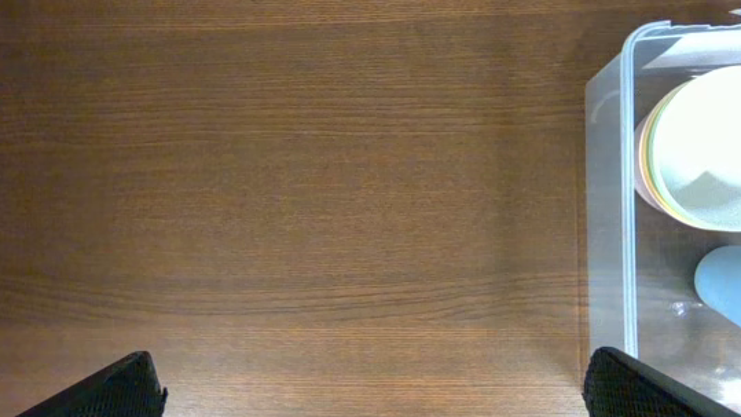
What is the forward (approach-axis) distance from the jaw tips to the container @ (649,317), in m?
0.247
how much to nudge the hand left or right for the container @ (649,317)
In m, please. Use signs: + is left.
-0.243
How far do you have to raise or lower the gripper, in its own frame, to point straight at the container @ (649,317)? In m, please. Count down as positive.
0.184
